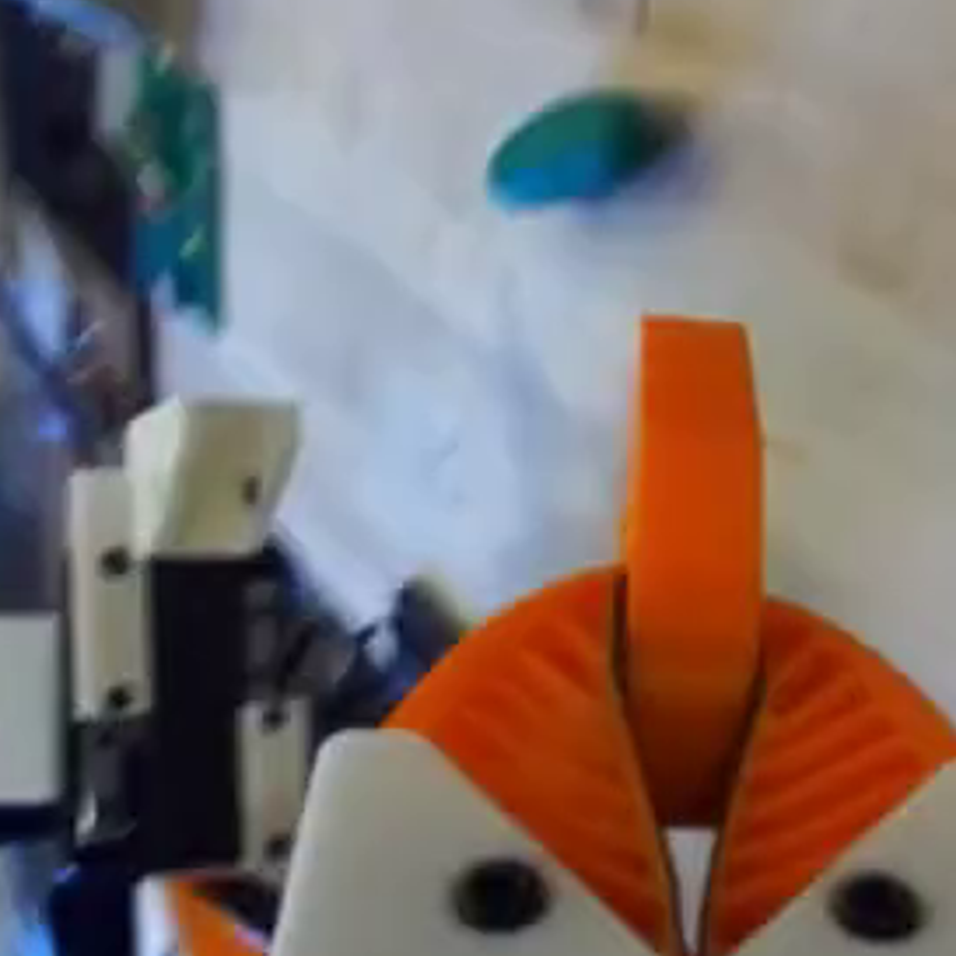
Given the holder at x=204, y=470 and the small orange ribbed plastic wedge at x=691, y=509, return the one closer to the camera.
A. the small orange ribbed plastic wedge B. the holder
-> A. the small orange ribbed plastic wedge
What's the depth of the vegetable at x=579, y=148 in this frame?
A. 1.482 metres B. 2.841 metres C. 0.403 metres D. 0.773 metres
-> C. 0.403 metres
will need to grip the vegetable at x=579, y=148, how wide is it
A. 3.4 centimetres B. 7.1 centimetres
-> A. 3.4 centimetres
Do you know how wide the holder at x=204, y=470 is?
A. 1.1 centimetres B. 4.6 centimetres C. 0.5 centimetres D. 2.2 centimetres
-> B. 4.6 centimetres
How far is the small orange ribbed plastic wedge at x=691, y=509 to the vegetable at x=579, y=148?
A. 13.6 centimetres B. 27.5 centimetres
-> B. 27.5 centimetres
